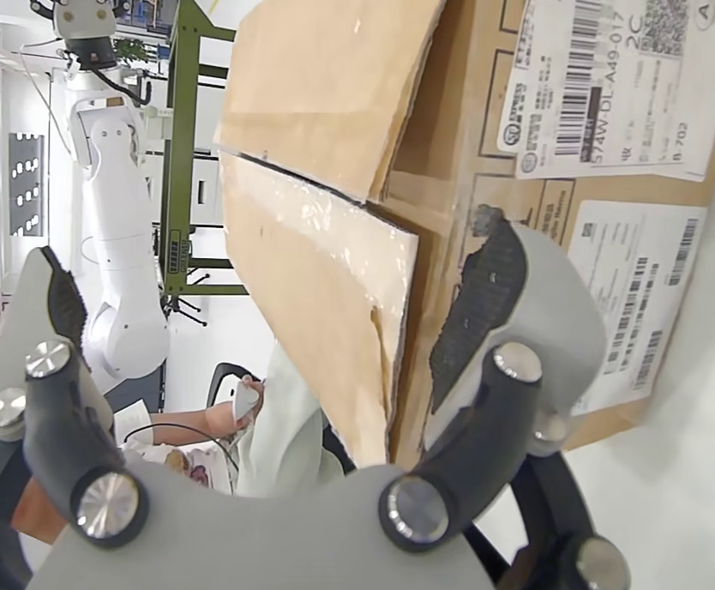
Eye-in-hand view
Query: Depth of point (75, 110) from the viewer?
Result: approx. 45 cm
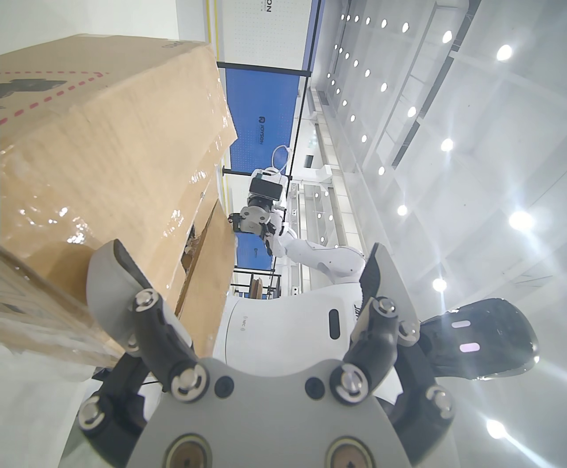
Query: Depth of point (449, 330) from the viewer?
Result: approx. 46 cm
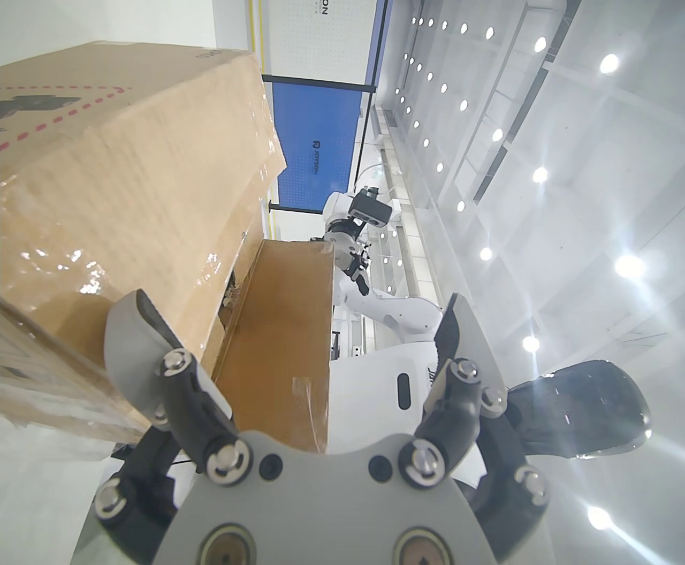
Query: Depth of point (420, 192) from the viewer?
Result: approx. 643 cm
